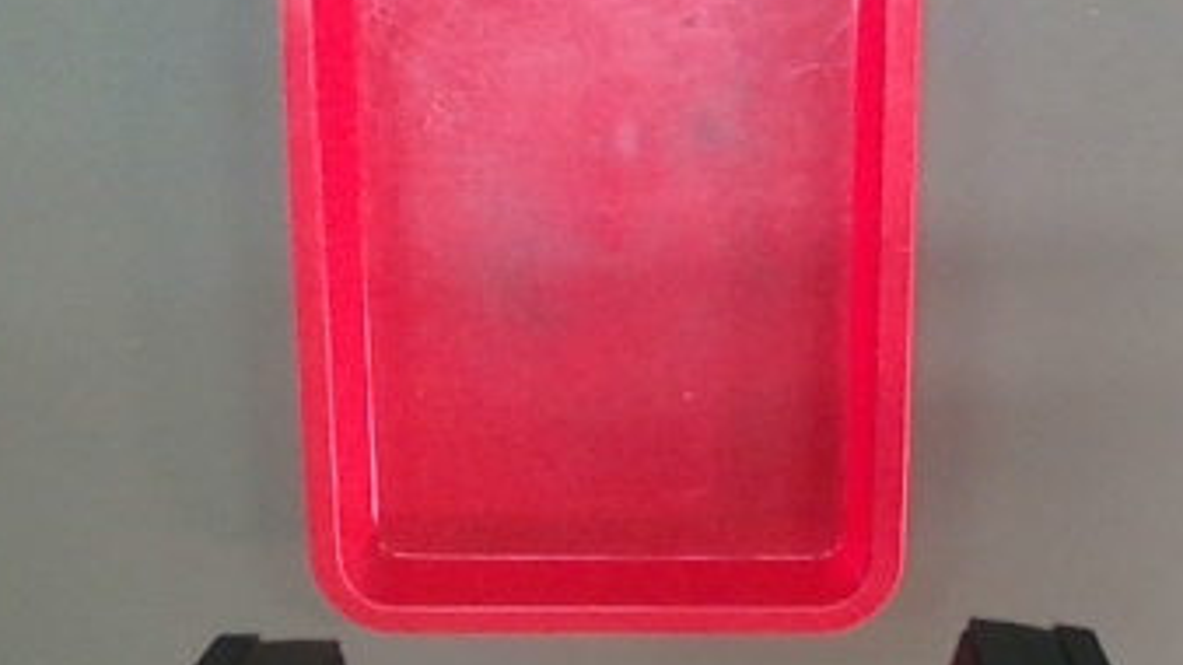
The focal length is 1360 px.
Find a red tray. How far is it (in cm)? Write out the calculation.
Location: (600, 103)
Endpoints: (295, 252), (911, 252)
Apparent span = 911 − 295 = 616 px
Physical span ≈ 26.3 cm
Distance from the camera = focal length × physical span / apparent span = 1360 × 26.3 / 616 = 58.1 cm
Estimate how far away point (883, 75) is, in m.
0.571
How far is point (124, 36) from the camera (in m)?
0.589
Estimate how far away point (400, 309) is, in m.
0.609
